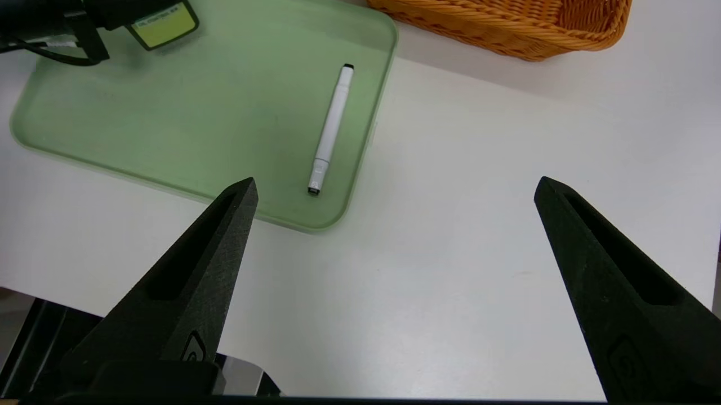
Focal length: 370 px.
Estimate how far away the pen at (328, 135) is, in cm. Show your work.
Physical size ≈ 15.4 cm
Edges: (312, 195), (349, 64)
Apparent size = √((349 − 312)² + (195 − 64)²) = 136 px
Distance from the camera = focal length × physical size / apparent size = 370 × 15.4 / 136 = 41.9 cm
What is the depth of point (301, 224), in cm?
39.0
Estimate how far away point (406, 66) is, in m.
0.43
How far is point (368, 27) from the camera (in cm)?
43.5
